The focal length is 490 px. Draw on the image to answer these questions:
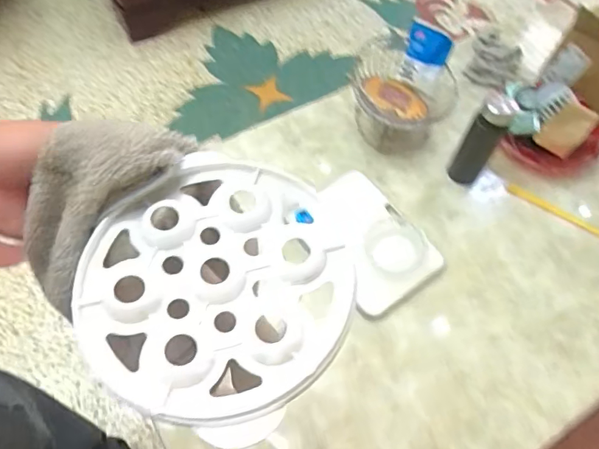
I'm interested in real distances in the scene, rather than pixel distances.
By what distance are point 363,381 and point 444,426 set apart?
0.160 m

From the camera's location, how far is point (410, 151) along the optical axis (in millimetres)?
1182

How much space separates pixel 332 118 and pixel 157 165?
0.964 meters

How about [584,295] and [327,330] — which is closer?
[327,330]

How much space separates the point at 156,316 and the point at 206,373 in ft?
0.140

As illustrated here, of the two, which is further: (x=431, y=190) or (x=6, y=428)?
(x=431, y=190)

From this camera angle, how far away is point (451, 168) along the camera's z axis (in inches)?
45.12

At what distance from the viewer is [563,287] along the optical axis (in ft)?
3.357

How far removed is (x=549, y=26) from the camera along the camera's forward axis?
1.539m

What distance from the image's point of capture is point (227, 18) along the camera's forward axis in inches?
81.32

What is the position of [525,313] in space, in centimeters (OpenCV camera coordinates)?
(45.8, 18.0, 98.6)

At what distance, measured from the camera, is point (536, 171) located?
1178mm

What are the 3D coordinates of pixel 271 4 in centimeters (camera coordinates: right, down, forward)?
(-12.4, -98.8, 218.0)

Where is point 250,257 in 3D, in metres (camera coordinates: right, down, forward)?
(-0.027, 0.018, 0.271)

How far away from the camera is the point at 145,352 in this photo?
24.1 cm

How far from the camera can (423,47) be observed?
1.142m

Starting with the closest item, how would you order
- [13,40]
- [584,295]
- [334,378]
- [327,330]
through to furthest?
[327,330], [334,378], [584,295], [13,40]

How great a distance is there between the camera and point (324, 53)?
2.067 m

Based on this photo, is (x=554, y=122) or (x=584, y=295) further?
(x=554, y=122)

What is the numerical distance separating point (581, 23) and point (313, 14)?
1152 mm

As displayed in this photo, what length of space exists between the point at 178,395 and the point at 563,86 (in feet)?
4.201

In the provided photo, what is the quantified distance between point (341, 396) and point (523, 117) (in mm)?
805

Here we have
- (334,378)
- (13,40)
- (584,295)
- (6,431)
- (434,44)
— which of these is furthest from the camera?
(13,40)
